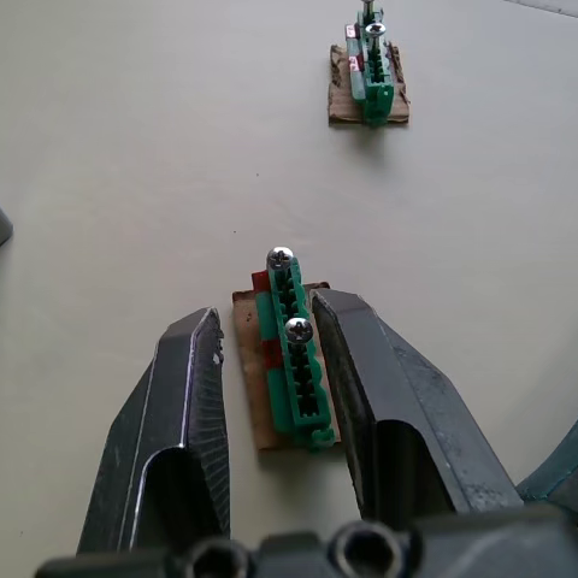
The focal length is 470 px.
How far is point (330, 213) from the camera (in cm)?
13.7
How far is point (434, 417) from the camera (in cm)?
6.2
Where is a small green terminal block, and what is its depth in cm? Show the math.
Position in the image: (298, 396)
Edge pixels: (270, 252), (307, 447)
Apparent size = √((307 - 270)² + (447 - 252)²) = 198 px
True size ≈ 4.5 cm
Depth = focal length × true size / apparent size = 470 × 4.5 / 198 = 10.7 cm
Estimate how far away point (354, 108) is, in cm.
15.6
